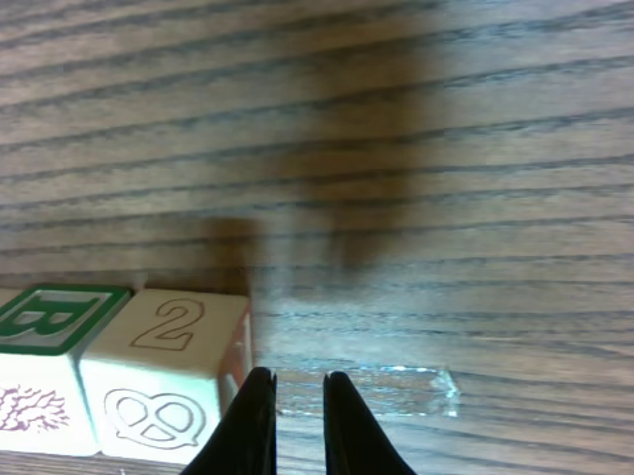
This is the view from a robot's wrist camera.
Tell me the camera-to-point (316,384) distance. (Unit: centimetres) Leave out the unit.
12.3
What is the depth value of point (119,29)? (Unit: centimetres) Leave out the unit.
9.0
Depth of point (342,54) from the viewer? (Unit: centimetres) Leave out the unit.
8.8
